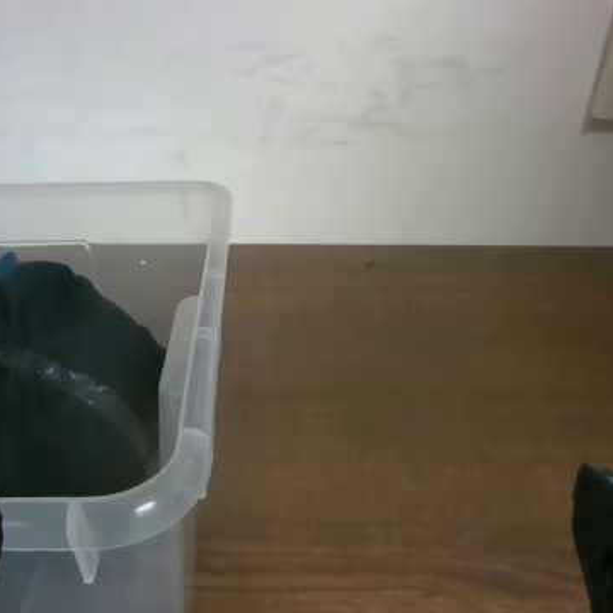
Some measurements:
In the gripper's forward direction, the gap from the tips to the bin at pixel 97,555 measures 0.035 m.
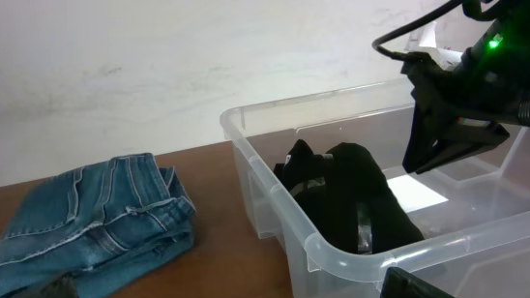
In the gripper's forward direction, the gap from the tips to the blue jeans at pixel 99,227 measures 0.185 m.
